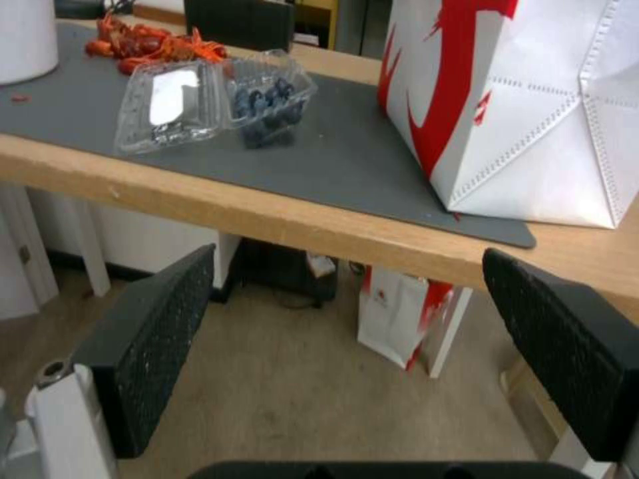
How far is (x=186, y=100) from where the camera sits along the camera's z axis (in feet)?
1.176

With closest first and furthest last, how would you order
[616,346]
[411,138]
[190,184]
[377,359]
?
[616,346]
[190,184]
[411,138]
[377,359]

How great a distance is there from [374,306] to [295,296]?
0.352 meters

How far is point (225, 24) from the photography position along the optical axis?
0.690 metres

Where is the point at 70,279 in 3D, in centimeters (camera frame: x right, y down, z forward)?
(-98.7, 10.2, 126.5)

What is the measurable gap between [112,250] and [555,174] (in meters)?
1.378

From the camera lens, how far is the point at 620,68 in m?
0.272

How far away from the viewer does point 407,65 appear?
38.3 cm

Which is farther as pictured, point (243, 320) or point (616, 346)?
point (243, 320)

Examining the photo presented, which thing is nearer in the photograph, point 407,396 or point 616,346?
point 616,346

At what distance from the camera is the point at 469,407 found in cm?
111.8

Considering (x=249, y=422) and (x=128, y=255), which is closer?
(x=249, y=422)

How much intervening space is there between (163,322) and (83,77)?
49.6 cm

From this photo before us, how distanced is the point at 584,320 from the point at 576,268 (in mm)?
260

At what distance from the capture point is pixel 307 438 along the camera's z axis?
963 millimetres

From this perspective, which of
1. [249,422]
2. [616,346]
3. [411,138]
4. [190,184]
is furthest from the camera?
[249,422]

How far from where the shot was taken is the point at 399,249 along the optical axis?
0.903 ft

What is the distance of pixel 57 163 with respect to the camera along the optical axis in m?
0.292

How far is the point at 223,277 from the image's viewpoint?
49.15 inches

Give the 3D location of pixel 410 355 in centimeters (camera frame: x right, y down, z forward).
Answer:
(31.3, 29.4, 114.6)

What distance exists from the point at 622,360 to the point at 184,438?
1033 mm

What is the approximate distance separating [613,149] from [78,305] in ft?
4.911

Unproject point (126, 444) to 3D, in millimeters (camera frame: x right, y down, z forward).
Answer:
(-44, 34, 73)
